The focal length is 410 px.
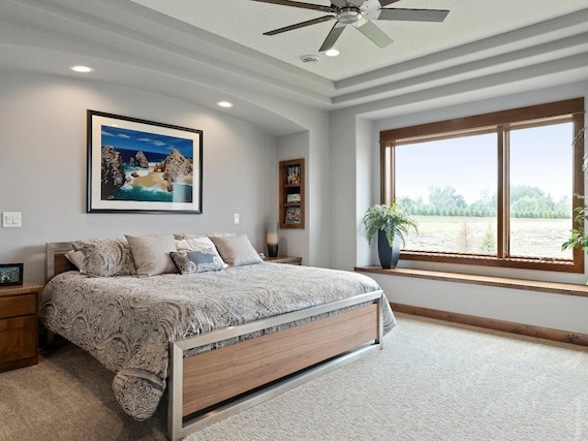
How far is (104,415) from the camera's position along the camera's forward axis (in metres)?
2.44

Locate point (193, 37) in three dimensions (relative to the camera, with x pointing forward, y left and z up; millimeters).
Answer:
(3533, 864, 1578)

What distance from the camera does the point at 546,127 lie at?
4.34 meters

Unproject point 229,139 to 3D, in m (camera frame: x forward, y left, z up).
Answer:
(5.25, 0.82, 1.03)

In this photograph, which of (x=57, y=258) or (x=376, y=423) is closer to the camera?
(x=376, y=423)

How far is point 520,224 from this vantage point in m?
4.53

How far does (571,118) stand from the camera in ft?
13.5

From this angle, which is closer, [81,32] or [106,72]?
[81,32]

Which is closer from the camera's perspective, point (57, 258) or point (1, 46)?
point (1, 46)

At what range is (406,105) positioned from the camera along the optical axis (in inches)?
194

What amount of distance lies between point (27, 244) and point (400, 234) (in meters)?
4.05

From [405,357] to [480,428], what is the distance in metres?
1.15

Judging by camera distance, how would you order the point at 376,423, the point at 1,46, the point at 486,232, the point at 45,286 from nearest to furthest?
the point at 376,423
the point at 1,46
the point at 45,286
the point at 486,232

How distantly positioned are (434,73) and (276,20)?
1936 millimetres

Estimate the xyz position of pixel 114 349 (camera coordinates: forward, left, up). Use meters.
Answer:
(2.49, 1.09, -0.78)

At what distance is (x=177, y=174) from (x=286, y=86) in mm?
1616

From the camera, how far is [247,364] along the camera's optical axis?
256 cm

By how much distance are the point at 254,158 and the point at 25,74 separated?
2.70 m

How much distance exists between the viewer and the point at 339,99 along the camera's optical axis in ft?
17.3

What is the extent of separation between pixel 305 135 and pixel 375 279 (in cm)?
212

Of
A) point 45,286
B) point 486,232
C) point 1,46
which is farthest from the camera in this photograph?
point 486,232

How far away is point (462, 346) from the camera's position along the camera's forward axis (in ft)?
12.2

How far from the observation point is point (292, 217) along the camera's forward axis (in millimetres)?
5700
